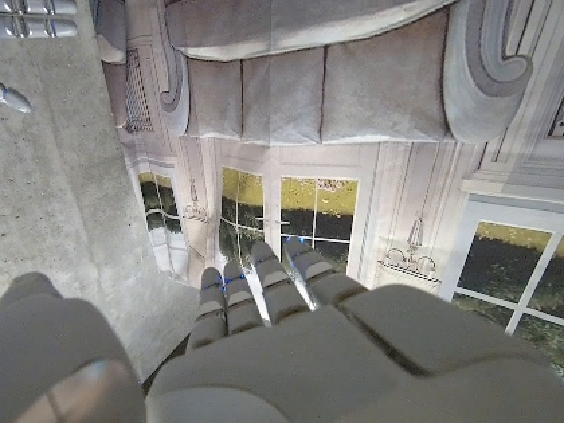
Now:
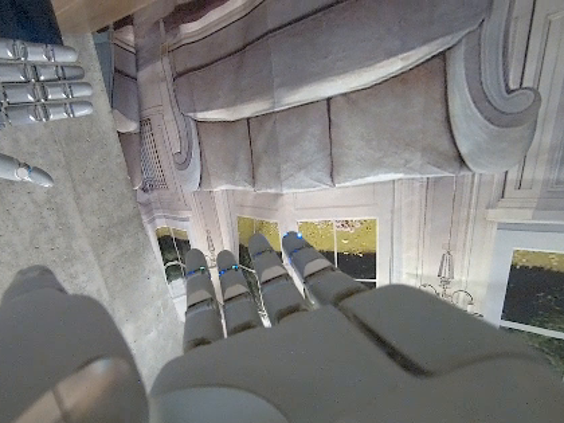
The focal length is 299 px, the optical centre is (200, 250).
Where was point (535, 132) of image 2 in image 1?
[520, 104]
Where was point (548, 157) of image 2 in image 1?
[527, 132]
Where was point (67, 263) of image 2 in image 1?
[44, 200]
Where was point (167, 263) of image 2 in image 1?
[148, 211]
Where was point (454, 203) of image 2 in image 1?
[433, 171]
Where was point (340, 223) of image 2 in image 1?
[322, 182]
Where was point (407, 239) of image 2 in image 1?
[384, 204]
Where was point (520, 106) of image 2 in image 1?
[512, 75]
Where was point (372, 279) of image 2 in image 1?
[346, 241]
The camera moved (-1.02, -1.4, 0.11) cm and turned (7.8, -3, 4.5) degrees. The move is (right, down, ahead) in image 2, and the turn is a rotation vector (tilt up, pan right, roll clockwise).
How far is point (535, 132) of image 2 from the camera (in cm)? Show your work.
In image 1: (520, 104)
Lens distortion: small, but non-square pixels can throw off triangulation
Depth: about 39.4 cm
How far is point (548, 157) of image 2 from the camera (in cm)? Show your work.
In image 1: (527, 132)
Lens distortion: small, but non-square pixels can throw off triangulation
Depth: about 39.3 cm
